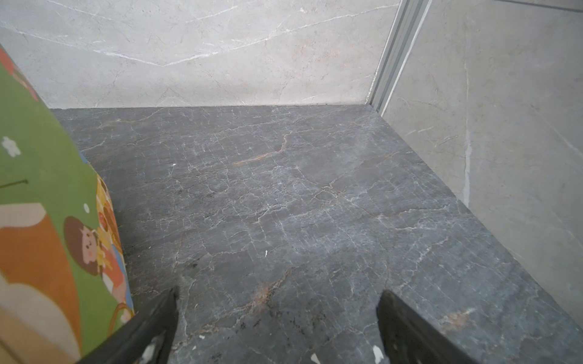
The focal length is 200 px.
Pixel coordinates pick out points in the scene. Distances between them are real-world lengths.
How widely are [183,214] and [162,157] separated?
10.8 cm

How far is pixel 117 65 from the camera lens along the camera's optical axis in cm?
35.9

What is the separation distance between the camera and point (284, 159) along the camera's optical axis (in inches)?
11.87

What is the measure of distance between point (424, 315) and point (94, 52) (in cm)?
55.9

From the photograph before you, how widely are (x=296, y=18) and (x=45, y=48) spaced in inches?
16.24

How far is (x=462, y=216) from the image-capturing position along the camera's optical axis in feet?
0.813

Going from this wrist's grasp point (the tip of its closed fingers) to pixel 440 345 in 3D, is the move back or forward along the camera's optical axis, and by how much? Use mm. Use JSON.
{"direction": "back", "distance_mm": 35}

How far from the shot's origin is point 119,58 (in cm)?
35.3

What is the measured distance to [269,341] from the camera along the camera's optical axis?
155mm

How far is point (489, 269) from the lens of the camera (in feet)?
0.671

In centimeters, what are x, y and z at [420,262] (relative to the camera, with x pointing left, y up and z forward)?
(-14.3, -7.6, 20.4)

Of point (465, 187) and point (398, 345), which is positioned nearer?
point (398, 345)

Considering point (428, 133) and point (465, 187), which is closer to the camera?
point (465, 187)

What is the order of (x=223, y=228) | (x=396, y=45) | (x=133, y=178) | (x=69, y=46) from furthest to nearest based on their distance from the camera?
(x=396, y=45) > (x=69, y=46) > (x=133, y=178) > (x=223, y=228)

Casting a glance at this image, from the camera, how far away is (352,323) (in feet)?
0.545

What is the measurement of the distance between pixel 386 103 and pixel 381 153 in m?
0.194

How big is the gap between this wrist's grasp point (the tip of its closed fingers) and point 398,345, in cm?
4.9

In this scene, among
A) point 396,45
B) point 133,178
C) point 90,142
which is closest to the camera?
point 133,178

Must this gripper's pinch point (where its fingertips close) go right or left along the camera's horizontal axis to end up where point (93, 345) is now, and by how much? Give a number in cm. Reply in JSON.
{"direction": "left", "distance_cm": 8.3}

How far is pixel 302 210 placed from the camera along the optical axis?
0.786 ft

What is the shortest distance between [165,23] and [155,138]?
0.593 feet

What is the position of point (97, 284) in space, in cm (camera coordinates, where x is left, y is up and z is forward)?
(9.7, -5.2, 11.0)

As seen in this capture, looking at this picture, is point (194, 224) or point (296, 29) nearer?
point (194, 224)

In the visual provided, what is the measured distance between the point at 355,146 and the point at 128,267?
32.5cm

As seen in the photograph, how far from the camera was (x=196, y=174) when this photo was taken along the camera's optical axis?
0.269m

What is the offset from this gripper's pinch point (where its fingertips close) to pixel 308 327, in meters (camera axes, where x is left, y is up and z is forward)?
(-0.025, -0.058, 0.068)

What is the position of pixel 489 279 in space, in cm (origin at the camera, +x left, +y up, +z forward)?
(-20.5, -8.8, 19.7)
